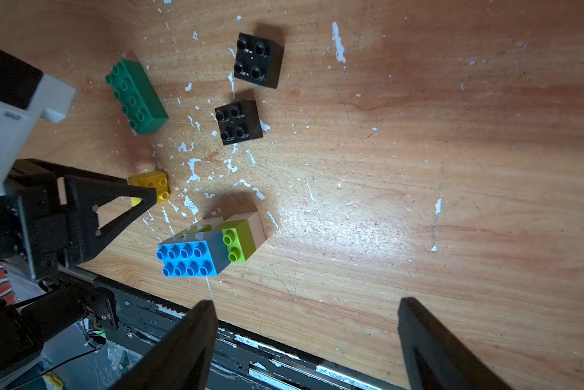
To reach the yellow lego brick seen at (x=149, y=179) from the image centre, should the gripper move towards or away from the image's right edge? away from
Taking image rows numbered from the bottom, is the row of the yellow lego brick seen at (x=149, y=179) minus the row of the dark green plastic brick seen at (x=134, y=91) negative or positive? negative
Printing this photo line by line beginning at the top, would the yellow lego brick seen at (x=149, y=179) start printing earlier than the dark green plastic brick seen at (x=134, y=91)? no
